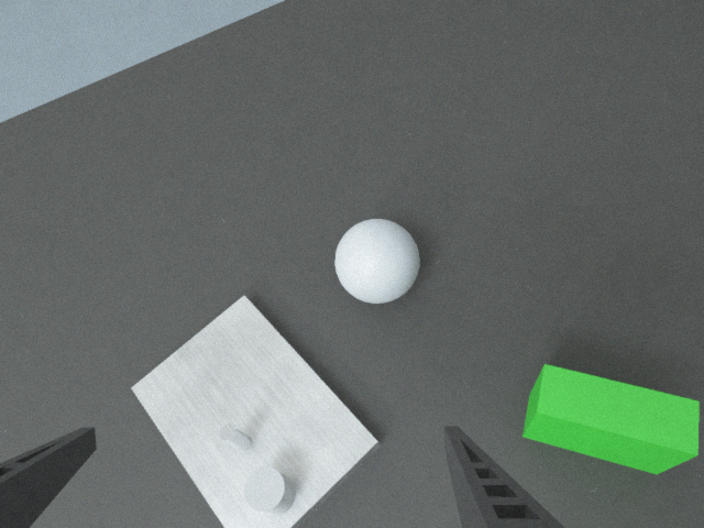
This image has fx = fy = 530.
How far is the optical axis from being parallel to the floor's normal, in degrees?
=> 31
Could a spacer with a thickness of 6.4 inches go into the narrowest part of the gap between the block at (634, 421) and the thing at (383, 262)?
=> No
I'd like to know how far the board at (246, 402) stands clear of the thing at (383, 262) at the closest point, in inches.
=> 2.4
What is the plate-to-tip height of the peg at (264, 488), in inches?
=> 1.2
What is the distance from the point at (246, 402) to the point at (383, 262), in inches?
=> 5.7
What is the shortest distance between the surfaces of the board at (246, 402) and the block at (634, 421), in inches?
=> 3.9
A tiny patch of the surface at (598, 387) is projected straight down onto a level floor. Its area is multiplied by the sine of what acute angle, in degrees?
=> 90
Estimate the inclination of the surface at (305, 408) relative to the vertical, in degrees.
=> 90
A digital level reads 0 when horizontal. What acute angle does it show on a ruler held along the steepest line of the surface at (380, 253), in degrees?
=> 23
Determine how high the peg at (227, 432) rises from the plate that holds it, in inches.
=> 1.4
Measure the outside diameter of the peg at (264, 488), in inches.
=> 1.0
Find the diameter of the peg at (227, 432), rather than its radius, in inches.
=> 0.4
